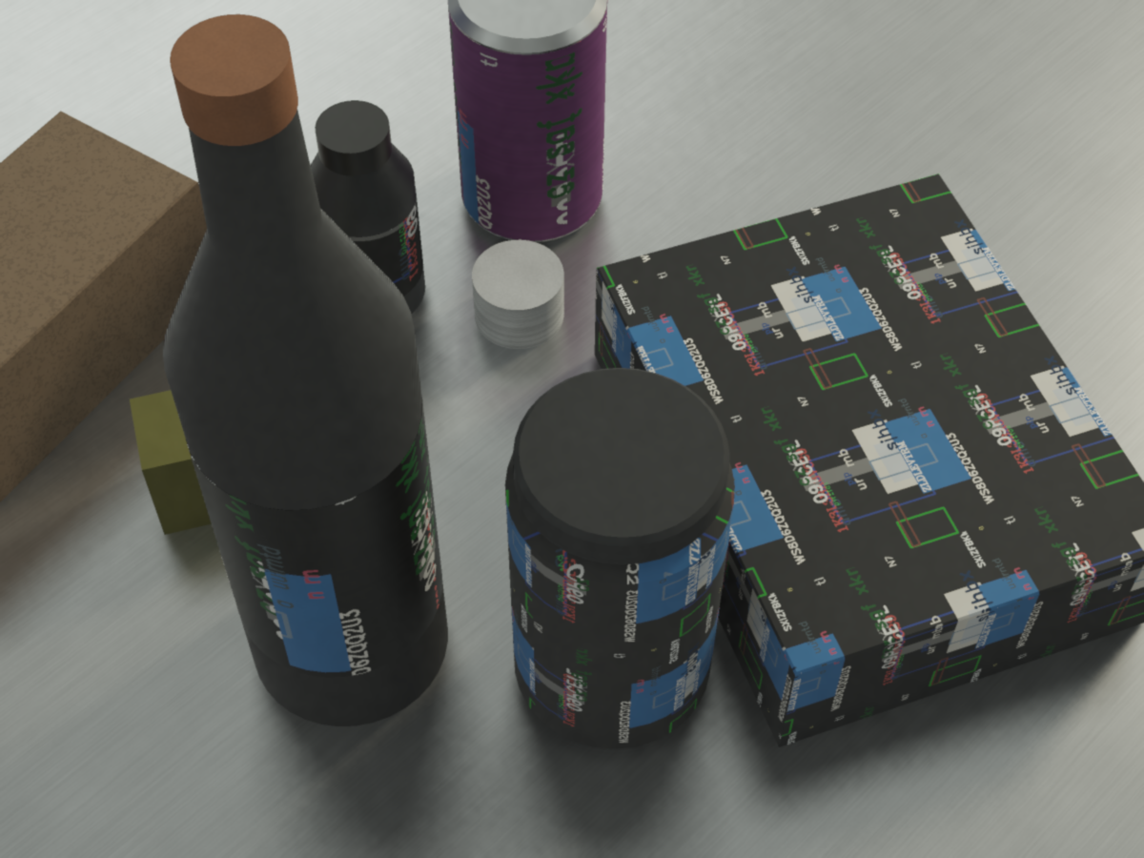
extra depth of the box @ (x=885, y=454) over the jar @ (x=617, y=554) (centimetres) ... 11.9
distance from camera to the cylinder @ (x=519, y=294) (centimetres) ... 75.1
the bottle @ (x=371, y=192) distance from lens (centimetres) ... 71.3
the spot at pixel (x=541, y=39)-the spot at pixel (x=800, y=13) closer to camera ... spot at pixel (x=541, y=39)
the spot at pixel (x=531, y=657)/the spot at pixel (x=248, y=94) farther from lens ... spot at pixel (x=531, y=657)
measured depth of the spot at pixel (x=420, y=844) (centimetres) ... 63.5
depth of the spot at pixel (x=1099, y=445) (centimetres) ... 66.6
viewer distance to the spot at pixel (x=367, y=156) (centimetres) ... 70.1
